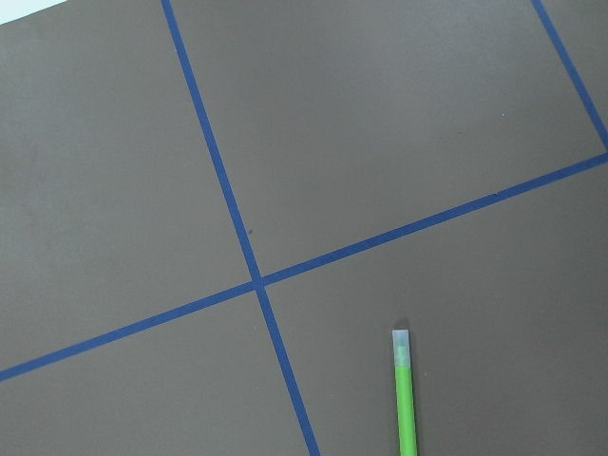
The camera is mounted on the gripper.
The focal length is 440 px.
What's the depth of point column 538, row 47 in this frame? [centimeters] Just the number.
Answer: 49.5
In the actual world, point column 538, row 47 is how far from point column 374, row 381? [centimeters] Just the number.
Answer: 41.0
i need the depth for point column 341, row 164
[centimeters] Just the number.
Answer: 48.2
